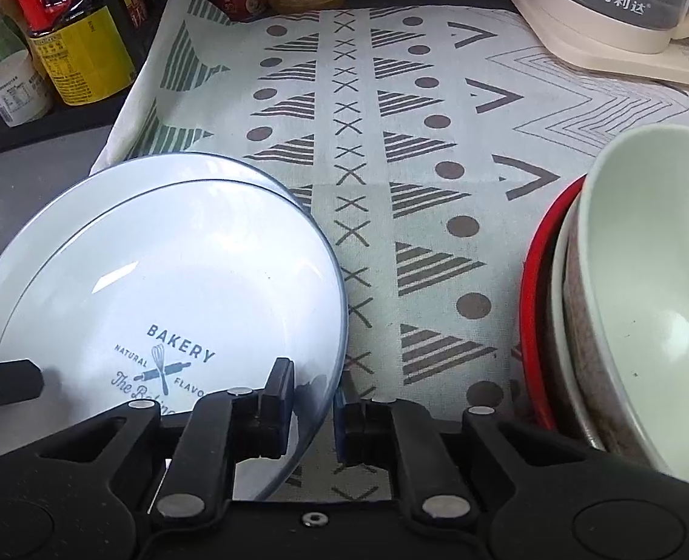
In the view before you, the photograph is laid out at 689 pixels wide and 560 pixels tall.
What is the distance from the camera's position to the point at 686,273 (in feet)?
0.529

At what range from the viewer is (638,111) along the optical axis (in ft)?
0.909

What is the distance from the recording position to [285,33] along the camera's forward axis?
34.6 centimetres

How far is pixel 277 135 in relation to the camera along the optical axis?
28.1 centimetres

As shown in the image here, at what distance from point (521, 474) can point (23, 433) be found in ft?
0.618

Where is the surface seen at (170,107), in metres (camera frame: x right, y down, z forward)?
(-0.130, -0.130, 0.305)

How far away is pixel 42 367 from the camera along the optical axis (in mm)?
174

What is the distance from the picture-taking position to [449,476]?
2.60 inches

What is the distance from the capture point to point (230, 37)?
34.7 cm

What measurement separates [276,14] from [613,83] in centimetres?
29.9

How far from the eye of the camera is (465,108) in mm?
284

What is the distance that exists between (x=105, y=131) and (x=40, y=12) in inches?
4.56

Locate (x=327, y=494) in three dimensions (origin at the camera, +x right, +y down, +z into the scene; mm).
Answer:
(-6, 89, 174)

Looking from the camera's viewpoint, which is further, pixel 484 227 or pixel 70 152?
pixel 70 152

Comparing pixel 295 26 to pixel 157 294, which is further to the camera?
pixel 295 26

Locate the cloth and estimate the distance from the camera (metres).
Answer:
[422,110], 0.286 metres

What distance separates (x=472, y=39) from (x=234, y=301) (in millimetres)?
290

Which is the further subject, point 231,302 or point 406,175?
point 406,175
